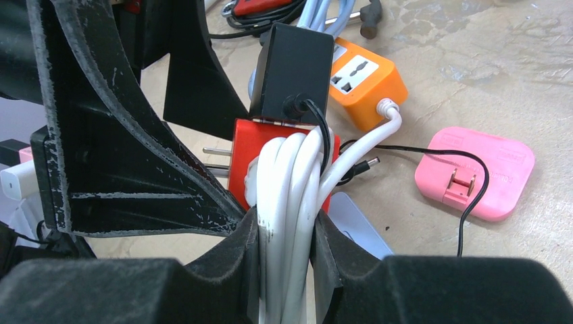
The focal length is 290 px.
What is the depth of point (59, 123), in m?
0.097
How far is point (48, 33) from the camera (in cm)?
8.3
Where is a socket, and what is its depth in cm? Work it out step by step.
Location: (359, 69)
Opposite edges: (336, 88), (369, 60)
Apparent span = √((369 - 336)² + (88 - 60)²) = 43 px
Physical span ≈ 3.3 cm
Depth = focal length · physical span / apparent span = 290 · 3.3 / 43 = 22.3 cm
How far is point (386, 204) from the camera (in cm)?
23.6
